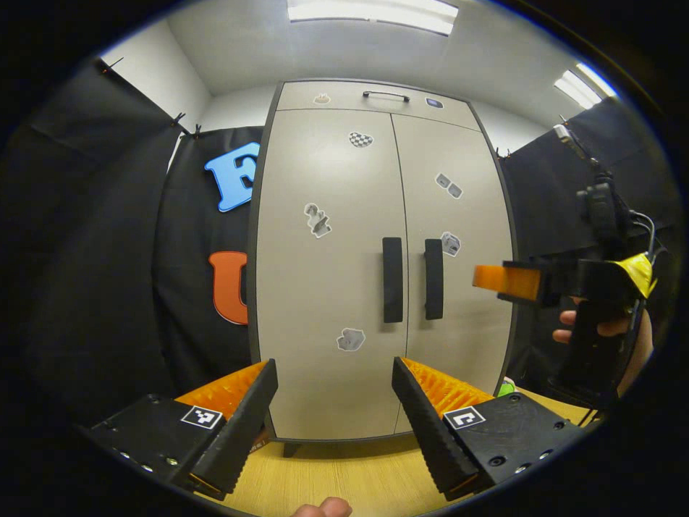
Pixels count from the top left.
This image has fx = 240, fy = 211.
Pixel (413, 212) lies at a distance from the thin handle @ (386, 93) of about 35.5 cm.
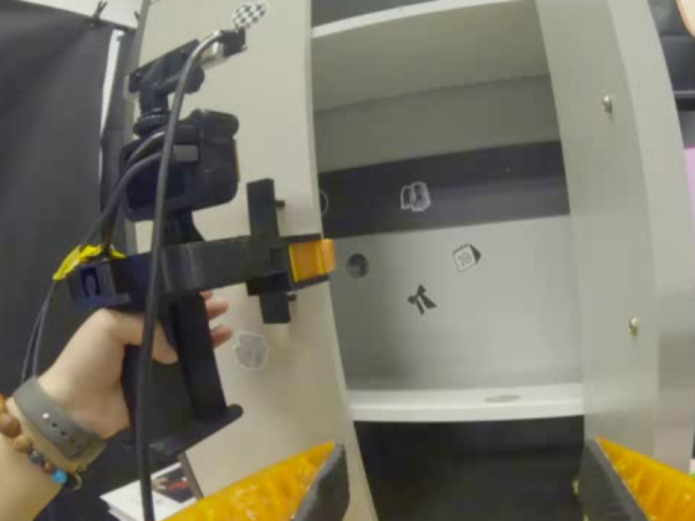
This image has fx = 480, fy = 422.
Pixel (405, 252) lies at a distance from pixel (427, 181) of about 11.1 cm.
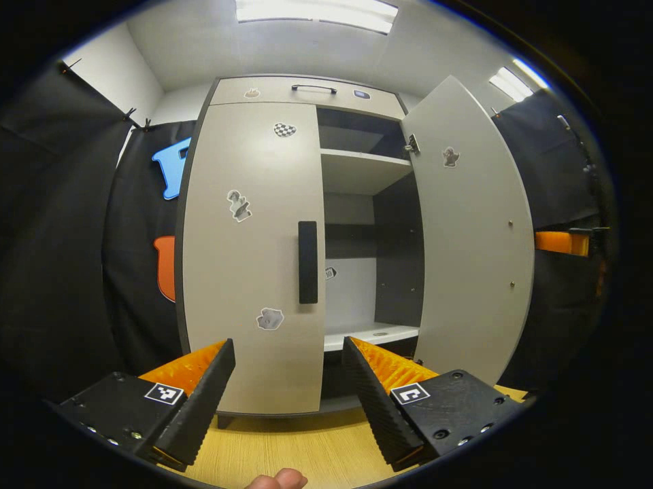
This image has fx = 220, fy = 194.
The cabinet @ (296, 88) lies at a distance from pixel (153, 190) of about 72.8 cm.
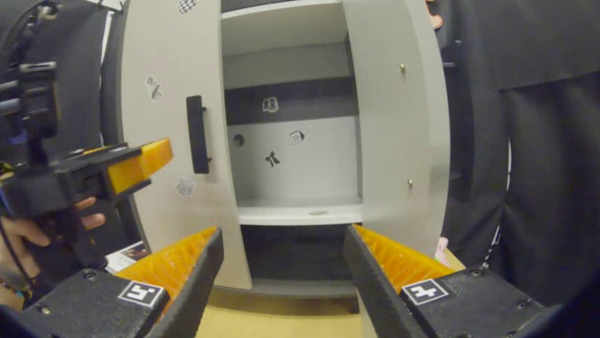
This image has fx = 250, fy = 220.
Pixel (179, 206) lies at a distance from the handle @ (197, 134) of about 17.8 cm.
